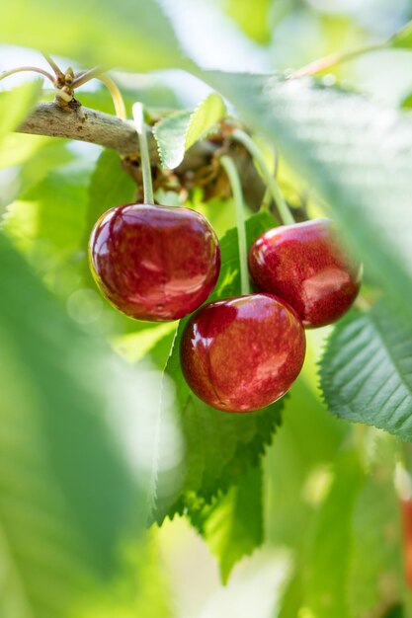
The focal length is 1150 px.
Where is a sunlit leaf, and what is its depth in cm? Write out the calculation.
Position in the image: (234, 521)
Endpoints: (222, 581), (256, 467)
Size in pixels = √((256 − 222)² + (581 − 467)²) = 119 px
True size ≈ 2.8 cm
Depth = focal length × true size / size in pixels = 1150 × 2.8 / 119 = 27.1 cm
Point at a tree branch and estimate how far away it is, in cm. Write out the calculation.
Position in the image: (128, 141)
Endpoints: (32, 112), (261, 181)
Size in pixels = √((261 − 32)² + (181 − 112)²) = 239 px
True size ≈ 4.6 cm
Depth = focal length × true size / size in pixels = 1150 × 4.6 / 239 = 22.1 cm
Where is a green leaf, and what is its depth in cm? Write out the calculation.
Position in the image: (207, 424)
Endpoints: (199, 509), (252, 216)
Size in pixels = √((252 − 199)² + (509 − 216)²) = 298 px
True size ≈ 6.2 cm
Depth = focal length × true size / size in pixels = 1150 × 6.2 / 298 = 23.9 cm
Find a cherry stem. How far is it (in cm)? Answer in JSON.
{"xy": [239, 220], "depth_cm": 22.8}
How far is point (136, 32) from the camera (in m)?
0.15
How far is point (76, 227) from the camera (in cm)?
27.9
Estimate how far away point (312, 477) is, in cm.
33.1
